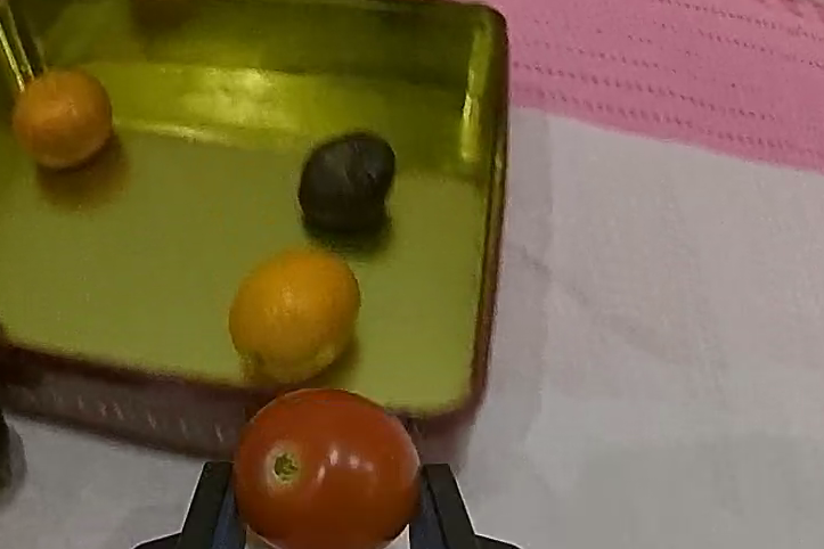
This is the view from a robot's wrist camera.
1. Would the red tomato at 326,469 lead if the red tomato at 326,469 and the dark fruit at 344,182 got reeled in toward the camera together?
yes
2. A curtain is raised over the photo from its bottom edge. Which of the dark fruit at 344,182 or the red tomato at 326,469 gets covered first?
the red tomato
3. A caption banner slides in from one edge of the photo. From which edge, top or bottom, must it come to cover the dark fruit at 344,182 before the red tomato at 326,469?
top
